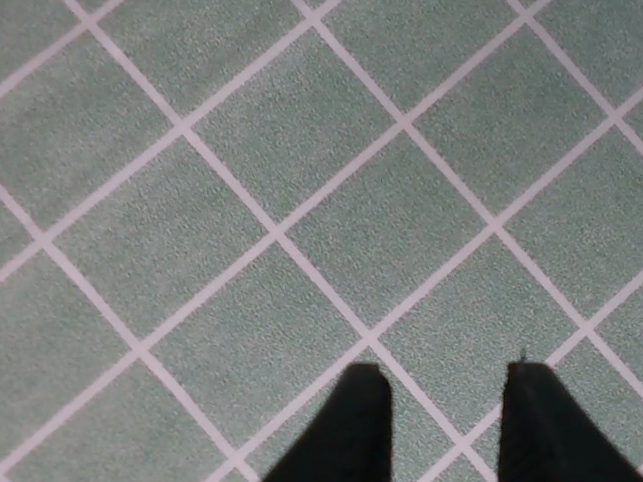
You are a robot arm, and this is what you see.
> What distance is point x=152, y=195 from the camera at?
25.5 centimeters
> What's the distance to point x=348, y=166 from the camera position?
25.4 centimeters
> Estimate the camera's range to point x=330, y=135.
25.5 centimeters
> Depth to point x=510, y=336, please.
25.0 centimeters
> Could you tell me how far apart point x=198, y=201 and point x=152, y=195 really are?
1.2 centimeters
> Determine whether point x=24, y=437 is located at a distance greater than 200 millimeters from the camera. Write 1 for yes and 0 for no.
1
